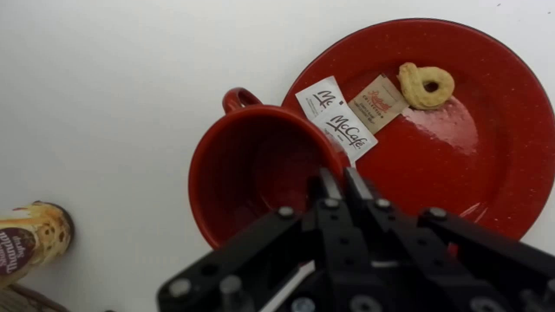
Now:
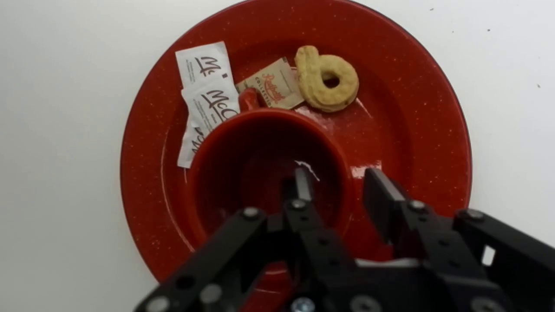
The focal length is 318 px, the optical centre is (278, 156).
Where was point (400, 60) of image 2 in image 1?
[487, 59]
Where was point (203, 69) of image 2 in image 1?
[321, 102]
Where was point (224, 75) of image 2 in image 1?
[341, 102]
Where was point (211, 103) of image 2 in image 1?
[336, 127]
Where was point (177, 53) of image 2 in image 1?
[296, 94]
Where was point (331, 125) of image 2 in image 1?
[433, 119]
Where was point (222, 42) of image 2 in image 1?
[331, 76]
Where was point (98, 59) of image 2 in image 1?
[216, 109]
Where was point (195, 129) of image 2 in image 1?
hidden
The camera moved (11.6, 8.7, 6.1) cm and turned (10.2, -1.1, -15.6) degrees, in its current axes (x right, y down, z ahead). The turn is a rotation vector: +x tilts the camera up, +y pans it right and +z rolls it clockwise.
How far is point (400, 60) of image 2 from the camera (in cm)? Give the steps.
Match in image 1: (487, 59)
Lens distortion: small
With the camera's turn undone = (487, 59) rotated by (-10.2, 1.1, 15.6) degrees = (502, 176)
Parallax in y = 176 - 60 = 116 px
Pixels from centre = 176 - 156 = 20 px
Depth = (focal length * move down - pixels from centre * move ahead) / parallax = (318 * 8.7 - 20 * 6.1) / 116 = (2766.6 - 122) / 116 = 2644.6 / 116 = 22.8 cm
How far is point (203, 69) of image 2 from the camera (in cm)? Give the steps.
Match in image 1: (321, 102)
Lens distortion: small
With the camera's turn undone = (321, 102) rotated by (-10.2, 1.1, 15.6) degrees = (332, 173)
Parallax in x = 332 - 203 = 129 px
Pixels from centre = 332 - 278 = 54 px
Depth = (focal length * move right - pixels from centre * move ahead) / parallax = (318 * 11.6 - 54 * 6.1) / 129 = (3688.8 - 329.4) / 129 = 3359.4 / 129 = 26.0 cm
